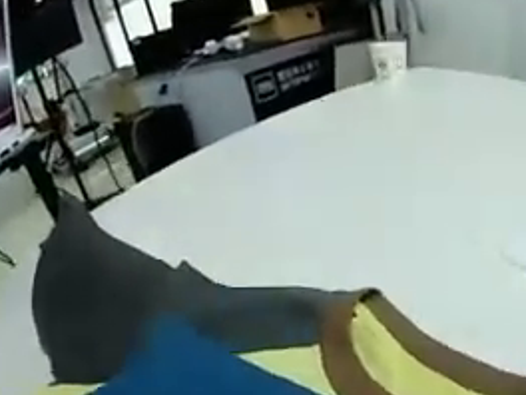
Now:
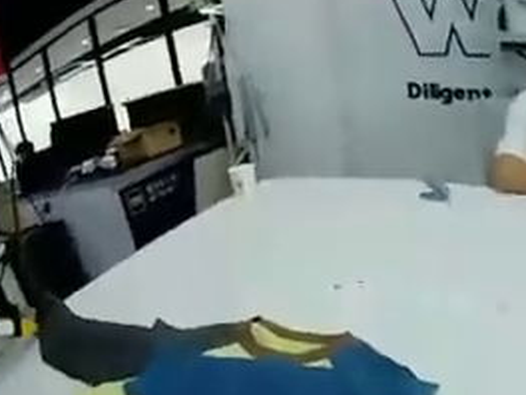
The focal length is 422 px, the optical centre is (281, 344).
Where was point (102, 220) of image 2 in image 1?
[224, 105]
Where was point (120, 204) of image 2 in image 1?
[246, 89]
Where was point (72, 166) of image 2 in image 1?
[194, 48]
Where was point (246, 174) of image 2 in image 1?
[391, 55]
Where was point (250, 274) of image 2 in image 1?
[377, 193]
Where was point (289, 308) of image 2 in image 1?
[441, 279]
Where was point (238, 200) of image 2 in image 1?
[378, 85]
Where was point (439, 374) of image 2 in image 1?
out of view
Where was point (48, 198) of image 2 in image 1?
[165, 80]
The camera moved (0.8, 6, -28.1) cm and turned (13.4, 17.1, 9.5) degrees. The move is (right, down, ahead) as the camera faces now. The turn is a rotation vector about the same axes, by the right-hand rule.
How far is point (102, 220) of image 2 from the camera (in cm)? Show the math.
In image 1: (224, 105)
Lens distortion: too large to triangulate
Depth ~ 219.9 cm
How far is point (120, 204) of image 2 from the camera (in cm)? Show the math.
In image 1: (246, 89)
Lens distortion: too large to triangulate
Depth ~ 209.8 cm
